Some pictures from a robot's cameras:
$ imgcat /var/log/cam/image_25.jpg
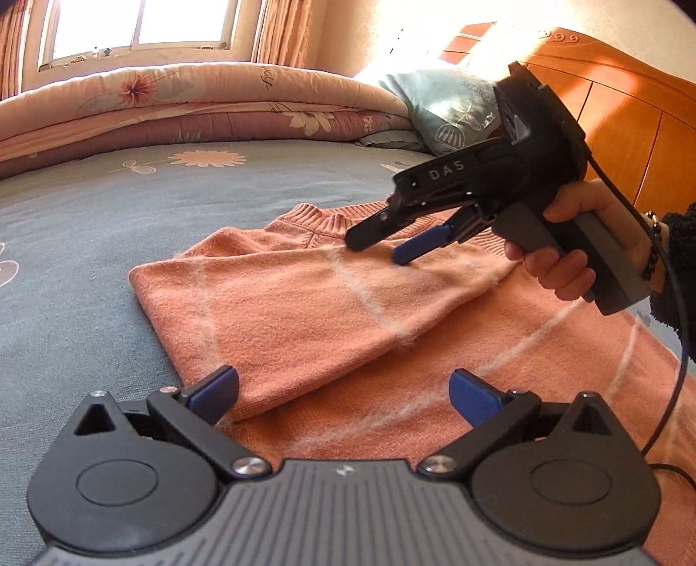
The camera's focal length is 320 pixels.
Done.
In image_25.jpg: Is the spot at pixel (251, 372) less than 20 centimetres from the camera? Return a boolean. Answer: True
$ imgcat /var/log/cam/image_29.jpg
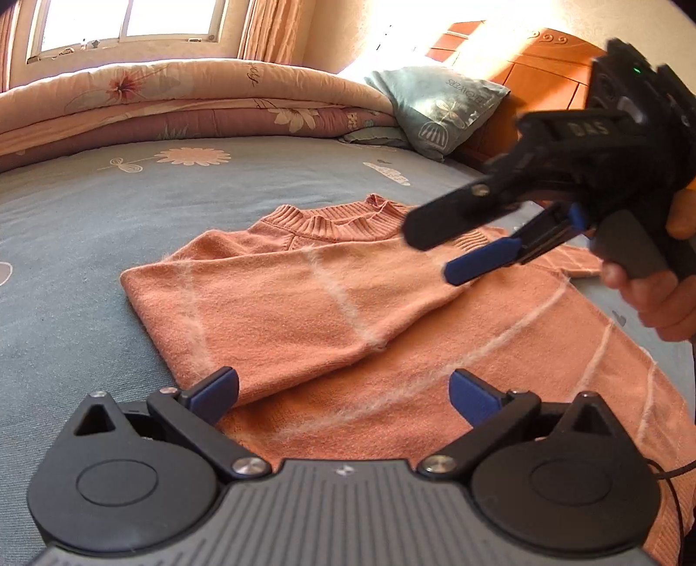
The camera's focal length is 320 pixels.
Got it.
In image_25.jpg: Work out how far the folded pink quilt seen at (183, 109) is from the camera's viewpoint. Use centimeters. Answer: Its depth is about 59.4 centimetres.
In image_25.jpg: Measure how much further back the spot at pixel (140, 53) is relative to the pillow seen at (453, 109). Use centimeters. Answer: The gap is 49.7 centimetres.
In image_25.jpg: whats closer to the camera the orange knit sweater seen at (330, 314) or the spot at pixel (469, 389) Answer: The spot at pixel (469, 389), I think.
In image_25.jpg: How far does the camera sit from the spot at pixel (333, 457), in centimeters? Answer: Its depth is about 13.7 centimetres.
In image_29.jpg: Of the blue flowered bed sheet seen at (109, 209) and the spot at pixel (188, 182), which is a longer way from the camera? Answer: The spot at pixel (188, 182), I'd say.
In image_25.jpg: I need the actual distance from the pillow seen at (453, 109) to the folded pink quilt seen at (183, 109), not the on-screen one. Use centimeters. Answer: That's roughly 77.9 centimetres.
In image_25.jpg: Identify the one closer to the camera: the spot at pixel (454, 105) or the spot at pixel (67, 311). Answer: That would be the spot at pixel (67, 311).
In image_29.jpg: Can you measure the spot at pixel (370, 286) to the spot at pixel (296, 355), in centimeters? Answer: Estimated: 10.8 centimetres.
